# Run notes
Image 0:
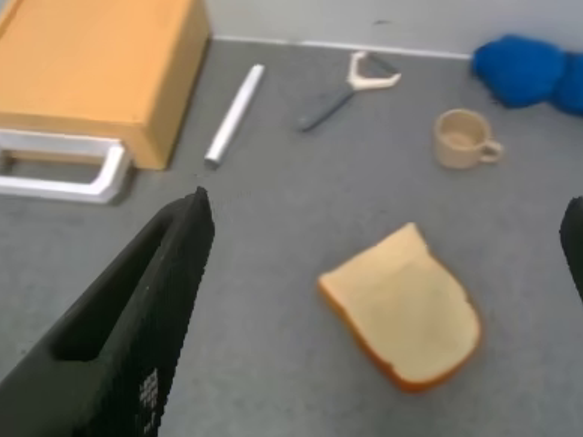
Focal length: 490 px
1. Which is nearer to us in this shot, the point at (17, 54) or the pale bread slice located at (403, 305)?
The pale bread slice located at (403, 305)
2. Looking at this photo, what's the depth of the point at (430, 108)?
About 0.550 m
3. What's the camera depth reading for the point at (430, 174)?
About 0.505 m
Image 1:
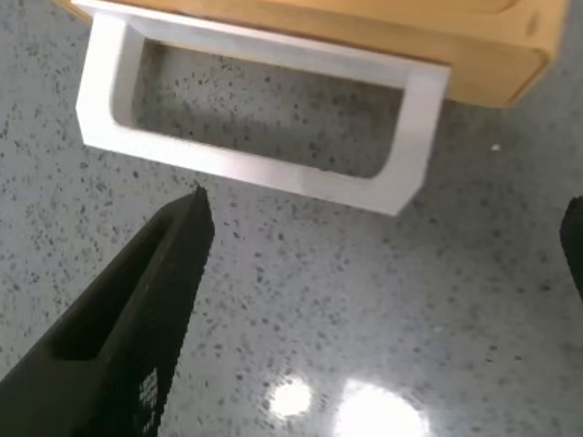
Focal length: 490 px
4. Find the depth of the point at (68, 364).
About 0.077 m
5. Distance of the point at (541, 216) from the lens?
About 0.209 m
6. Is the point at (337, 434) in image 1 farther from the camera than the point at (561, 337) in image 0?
Nope
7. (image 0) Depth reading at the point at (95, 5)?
About 0.563 m
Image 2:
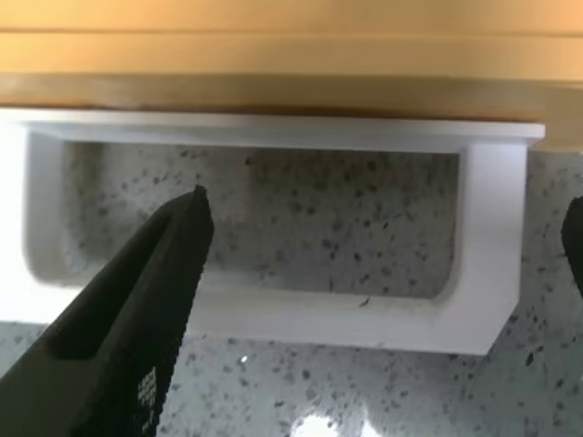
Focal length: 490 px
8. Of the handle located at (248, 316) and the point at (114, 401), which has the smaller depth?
The point at (114, 401)
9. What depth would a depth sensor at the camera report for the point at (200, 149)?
About 0.175 m
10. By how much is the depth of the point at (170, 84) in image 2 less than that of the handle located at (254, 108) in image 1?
0.139 m
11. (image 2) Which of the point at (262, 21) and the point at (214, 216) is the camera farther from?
The point at (214, 216)
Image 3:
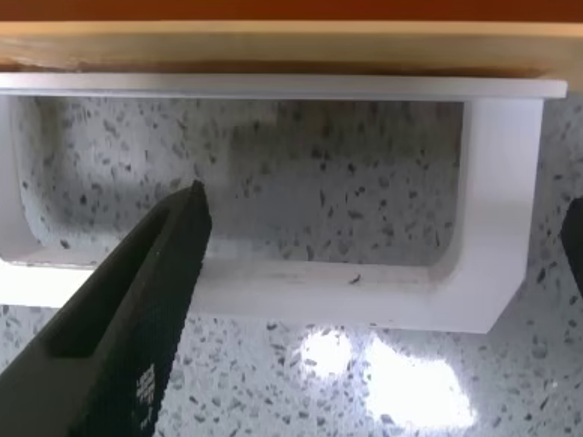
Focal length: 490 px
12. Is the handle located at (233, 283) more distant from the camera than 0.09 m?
Yep
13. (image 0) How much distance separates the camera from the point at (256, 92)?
About 0.580 m
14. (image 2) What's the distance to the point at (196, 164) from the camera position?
About 0.175 m
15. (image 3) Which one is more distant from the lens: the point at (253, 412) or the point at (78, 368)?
The point at (253, 412)
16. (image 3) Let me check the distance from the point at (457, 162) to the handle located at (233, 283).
About 0.073 m
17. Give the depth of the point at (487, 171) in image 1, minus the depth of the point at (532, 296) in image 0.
-0.214 m
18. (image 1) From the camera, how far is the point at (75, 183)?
About 0.259 m
